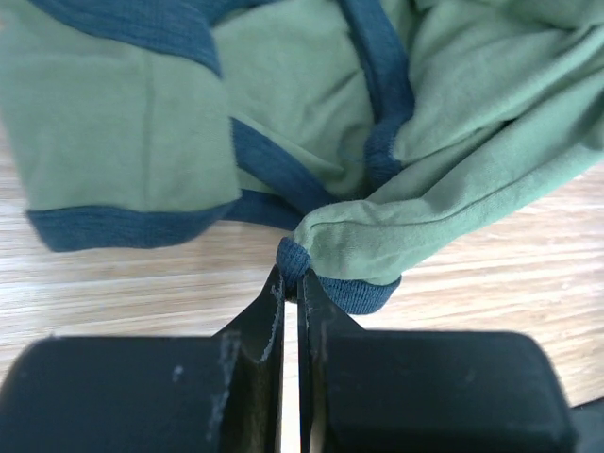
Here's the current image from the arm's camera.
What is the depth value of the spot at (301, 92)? 16.1 cm
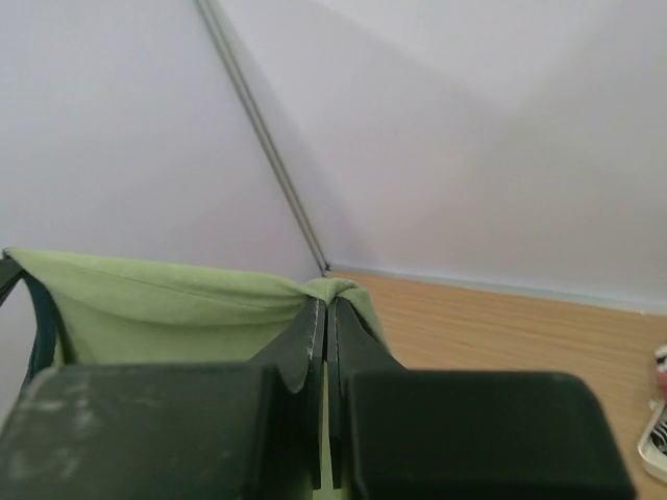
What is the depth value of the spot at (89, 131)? 79.5 cm
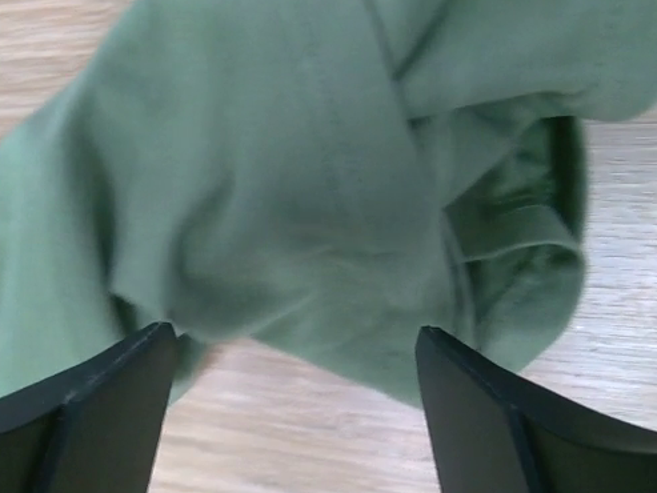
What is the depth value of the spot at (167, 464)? 22.4 cm
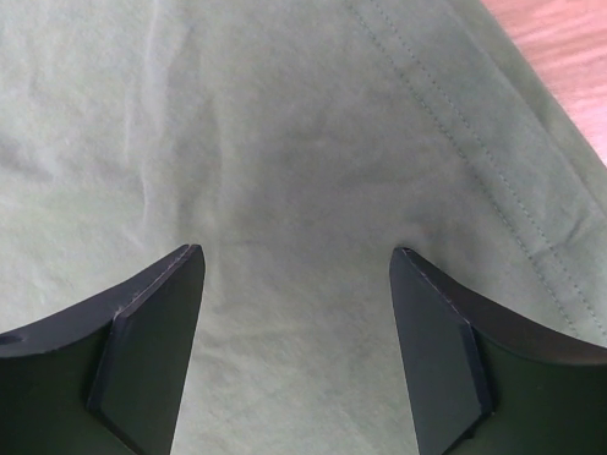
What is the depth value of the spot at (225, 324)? 17.8 cm
